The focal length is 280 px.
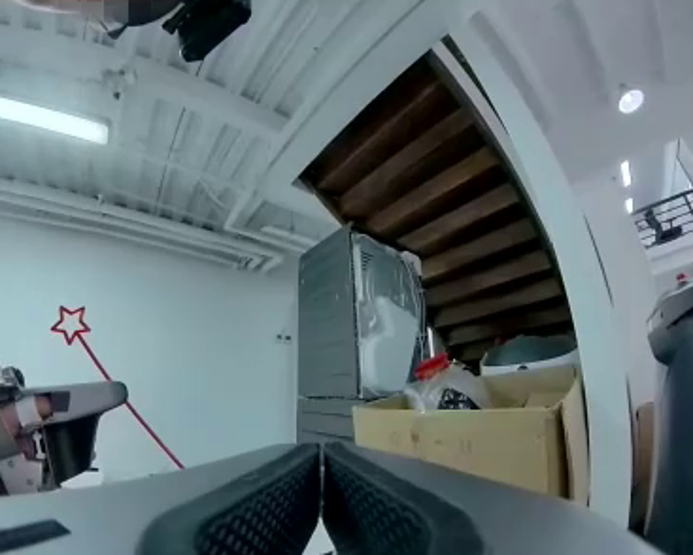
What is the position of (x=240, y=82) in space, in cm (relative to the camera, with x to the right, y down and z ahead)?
(-64.5, -125.3, 156.4)

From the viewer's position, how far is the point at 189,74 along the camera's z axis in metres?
1.43

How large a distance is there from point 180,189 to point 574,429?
9.969 ft

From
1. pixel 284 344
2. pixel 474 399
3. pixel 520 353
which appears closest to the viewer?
pixel 474 399

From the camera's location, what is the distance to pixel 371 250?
4.866 feet

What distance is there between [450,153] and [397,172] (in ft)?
1.22

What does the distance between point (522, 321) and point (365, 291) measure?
1.79 metres

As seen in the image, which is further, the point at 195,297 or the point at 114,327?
the point at 195,297

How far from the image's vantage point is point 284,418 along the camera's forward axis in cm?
296.0

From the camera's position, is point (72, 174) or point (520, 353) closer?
point (520, 353)

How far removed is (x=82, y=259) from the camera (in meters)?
2.20

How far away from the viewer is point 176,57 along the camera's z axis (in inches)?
52.03

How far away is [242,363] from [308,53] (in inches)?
111.82

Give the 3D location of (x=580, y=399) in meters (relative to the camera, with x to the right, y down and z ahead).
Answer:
(0.539, 0.263, 0.517)

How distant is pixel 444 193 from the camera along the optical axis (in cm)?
188.5

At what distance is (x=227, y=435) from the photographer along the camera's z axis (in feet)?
8.27

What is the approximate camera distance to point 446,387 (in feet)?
2.66

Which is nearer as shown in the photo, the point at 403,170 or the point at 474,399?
the point at 474,399

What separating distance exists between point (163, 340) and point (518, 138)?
309.6 cm

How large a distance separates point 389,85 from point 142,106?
1675 mm

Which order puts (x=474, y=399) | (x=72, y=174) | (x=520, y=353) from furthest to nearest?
1. (x=72, y=174)
2. (x=520, y=353)
3. (x=474, y=399)

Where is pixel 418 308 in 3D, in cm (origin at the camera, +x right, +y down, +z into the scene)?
(39.9, 16.9, 155.2)

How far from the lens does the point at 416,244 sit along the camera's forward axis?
2.25 meters
